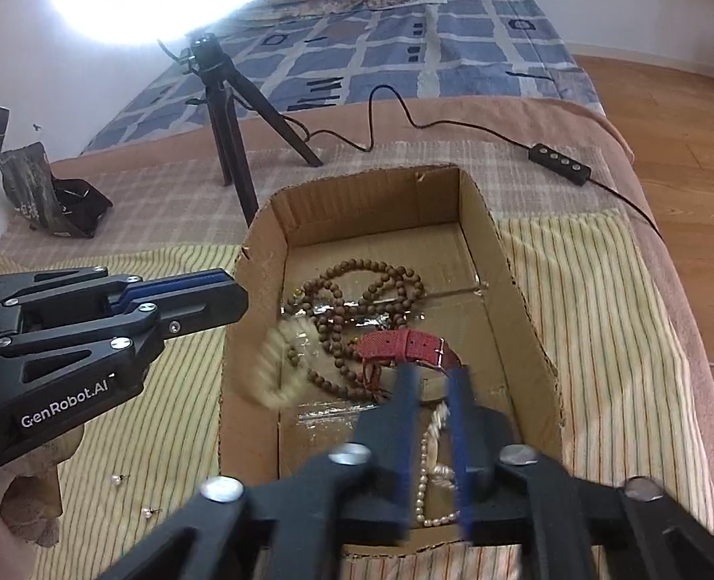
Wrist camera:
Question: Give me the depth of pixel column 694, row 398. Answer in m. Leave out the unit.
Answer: 0.218

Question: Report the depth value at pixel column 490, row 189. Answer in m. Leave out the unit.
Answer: 0.375

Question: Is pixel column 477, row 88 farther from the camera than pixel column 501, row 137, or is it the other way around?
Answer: pixel column 477, row 88

